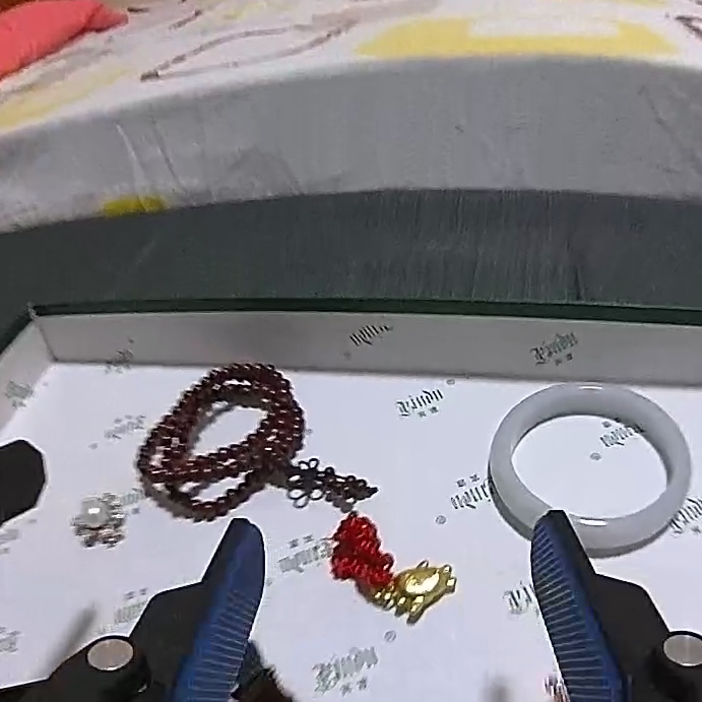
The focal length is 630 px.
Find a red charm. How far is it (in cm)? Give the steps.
Location: (359, 560)
Edges: (340, 522), (375, 591)
Size in the image = sqrt((375 - 340)^2 + (591 - 522)^2) = 77 px
Physical size ≈ 2.3 cm
Depth = focal length * physical size / size in the image = 630 * 2.3 / 77 = 18.8 cm
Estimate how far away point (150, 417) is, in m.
0.250
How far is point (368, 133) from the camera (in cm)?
42.8
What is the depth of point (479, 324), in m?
0.233
